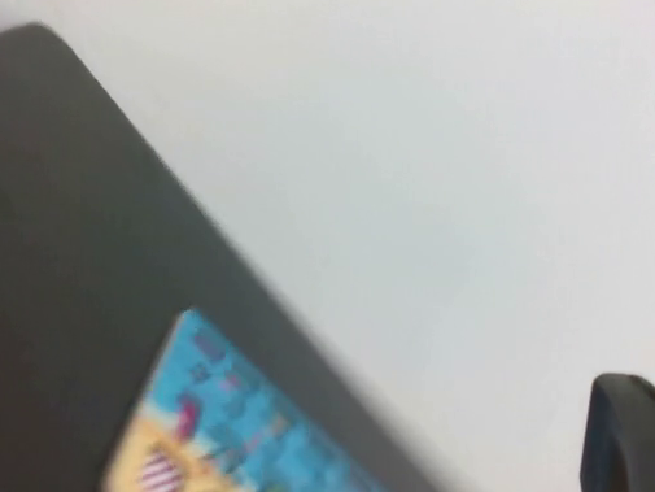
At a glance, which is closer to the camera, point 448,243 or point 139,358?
point 139,358

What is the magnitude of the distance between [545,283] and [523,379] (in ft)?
0.328

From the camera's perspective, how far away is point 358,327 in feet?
2.305

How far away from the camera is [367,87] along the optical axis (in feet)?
2.003

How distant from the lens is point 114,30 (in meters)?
0.605

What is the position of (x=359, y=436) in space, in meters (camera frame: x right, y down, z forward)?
(0.026, 0.155, 0.643)

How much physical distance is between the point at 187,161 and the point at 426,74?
0.205m

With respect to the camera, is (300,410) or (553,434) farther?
(553,434)

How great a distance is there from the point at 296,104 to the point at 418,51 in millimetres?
104

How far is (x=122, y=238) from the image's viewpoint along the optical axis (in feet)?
1.685

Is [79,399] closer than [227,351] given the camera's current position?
Yes

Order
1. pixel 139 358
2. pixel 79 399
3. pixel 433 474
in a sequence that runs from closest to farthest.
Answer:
pixel 79 399 < pixel 139 358 < pixel 433 474

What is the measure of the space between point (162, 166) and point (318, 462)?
0.862ft

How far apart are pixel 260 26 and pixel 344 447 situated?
32.8 centimetres

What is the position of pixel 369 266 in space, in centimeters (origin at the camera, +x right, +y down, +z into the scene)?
(3.6, 1.8, 67.5)

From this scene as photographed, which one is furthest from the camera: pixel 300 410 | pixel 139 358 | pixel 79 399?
pixel 300 410

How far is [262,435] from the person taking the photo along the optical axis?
508 mm

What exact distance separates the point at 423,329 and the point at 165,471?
1.105 feet

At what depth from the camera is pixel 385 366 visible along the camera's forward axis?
2.352 feet

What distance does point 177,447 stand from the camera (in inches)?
16.86

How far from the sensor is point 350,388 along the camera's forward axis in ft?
2.274

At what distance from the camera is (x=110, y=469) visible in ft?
1.243

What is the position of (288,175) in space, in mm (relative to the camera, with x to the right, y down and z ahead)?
(-32, -58, 649)
